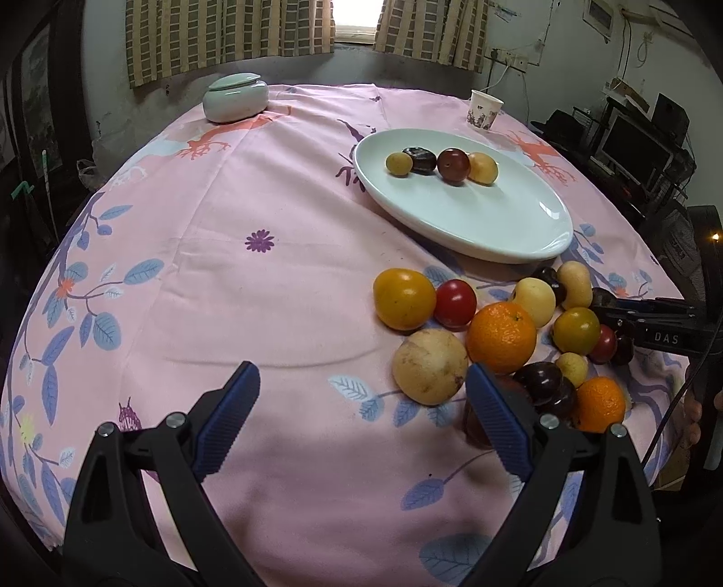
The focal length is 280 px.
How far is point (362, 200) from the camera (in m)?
0.26
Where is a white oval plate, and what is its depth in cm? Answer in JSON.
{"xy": [475, 226], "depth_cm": 25.0}
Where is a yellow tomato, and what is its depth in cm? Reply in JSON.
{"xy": [403, 298], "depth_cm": 15.9}
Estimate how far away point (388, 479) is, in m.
0.12
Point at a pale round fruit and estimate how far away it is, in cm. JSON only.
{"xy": [429, 366], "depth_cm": 13.2}
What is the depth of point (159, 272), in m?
0.19
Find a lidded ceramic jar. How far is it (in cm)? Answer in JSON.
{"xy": [235, 97], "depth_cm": 38.9}
